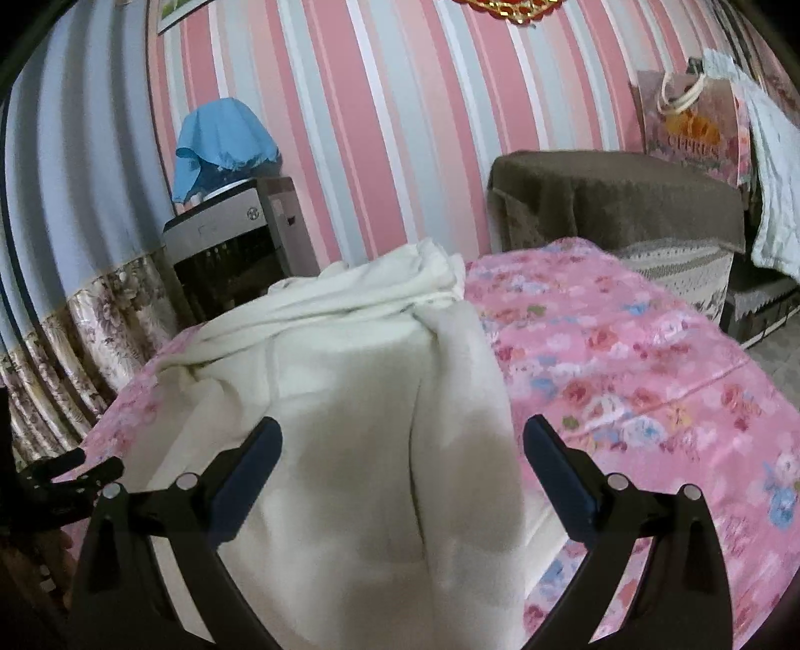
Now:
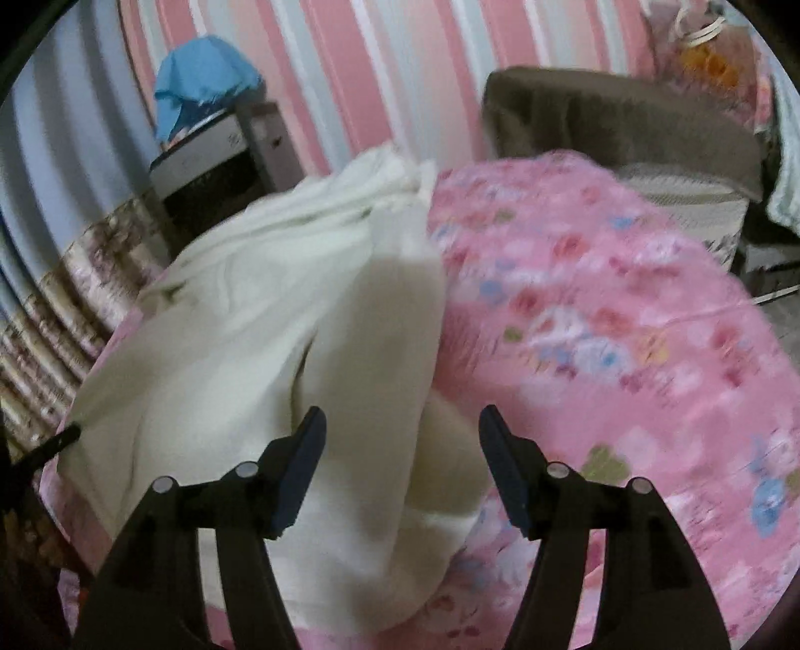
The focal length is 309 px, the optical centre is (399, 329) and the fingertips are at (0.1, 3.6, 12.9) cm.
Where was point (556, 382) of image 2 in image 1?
[612, 456]
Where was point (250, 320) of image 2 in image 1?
[303, 410]
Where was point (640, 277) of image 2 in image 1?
[660, 358]
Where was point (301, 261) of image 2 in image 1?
[350, 353]
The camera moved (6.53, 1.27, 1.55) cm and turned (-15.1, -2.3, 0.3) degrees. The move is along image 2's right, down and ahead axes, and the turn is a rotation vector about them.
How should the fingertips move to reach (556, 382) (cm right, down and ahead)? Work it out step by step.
Match in image 1: (612, 456)
Lens distortion: too large to triangulate
Estimated depth ≈ 15.9 cm
Right of the camera ≈ 9.0 cm
Down from the camera ≈ 3.1 cm
Offset = (right, down, depth) - fingertips = (9.0, 3.1, 15.9) - (0.1, 3.6, 12.9) = (8.9, -0.5, 3.0) cm
Between the fingers? no
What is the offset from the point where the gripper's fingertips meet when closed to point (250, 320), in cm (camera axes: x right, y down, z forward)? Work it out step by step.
Match in image 1: (303, 410)
Lens distortion: too large to triangulate
Estimated depth ≈ 26.9 cm
Right of the camera ≈ -14.1 cm
Down from the camera ≈ -0.8 cm
Offset = (right, down, depth) - fingertips = (-14.1, -0.8, 26.9) - (0.1, 3.6, 12.9) = (-14.2, -4.4, 14.0) cm
Between the fingers? no
